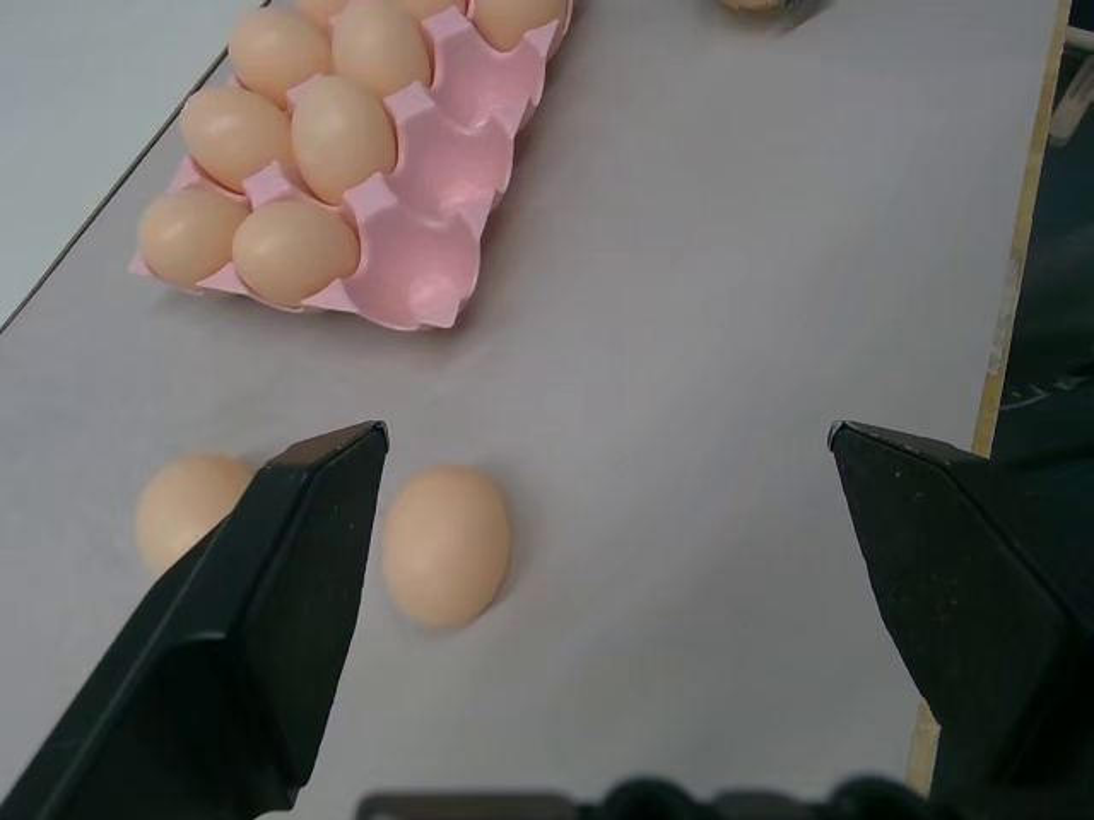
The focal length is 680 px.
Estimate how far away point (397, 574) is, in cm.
19.0
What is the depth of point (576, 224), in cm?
26.9
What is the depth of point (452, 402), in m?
0.24
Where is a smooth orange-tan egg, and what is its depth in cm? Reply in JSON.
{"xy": [188, 229], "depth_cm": 24.4}
